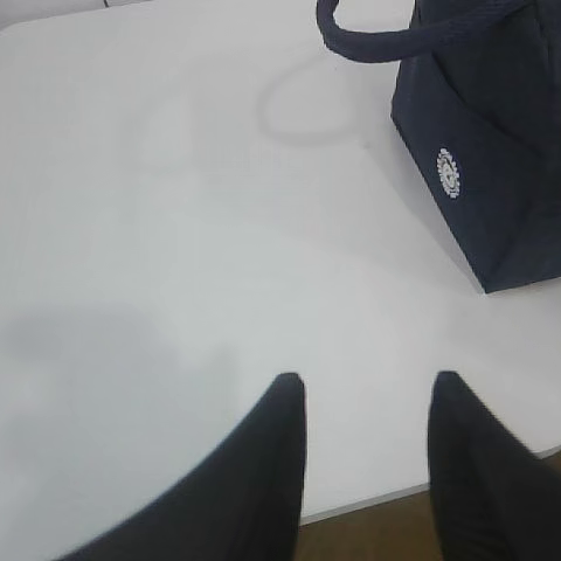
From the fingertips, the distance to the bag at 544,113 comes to 22.5 centimetres.
